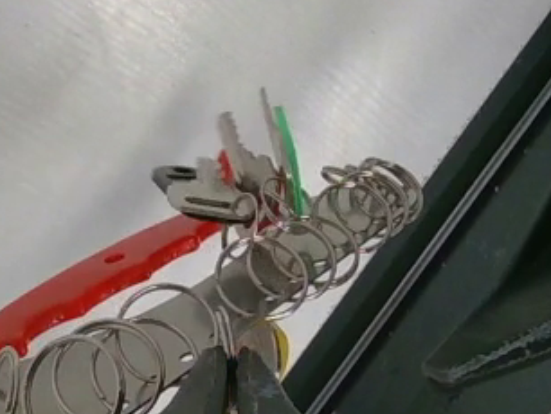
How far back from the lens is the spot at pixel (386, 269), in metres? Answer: ~0.376 m
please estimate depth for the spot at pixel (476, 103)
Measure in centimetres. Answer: ~36.8 cm
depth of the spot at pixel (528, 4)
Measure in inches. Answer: ~14.3 in
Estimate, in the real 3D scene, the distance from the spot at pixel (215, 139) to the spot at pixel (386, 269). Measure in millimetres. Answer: ~117 mm
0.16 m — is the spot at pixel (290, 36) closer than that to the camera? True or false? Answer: false
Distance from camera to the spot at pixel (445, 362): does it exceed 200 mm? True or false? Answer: false
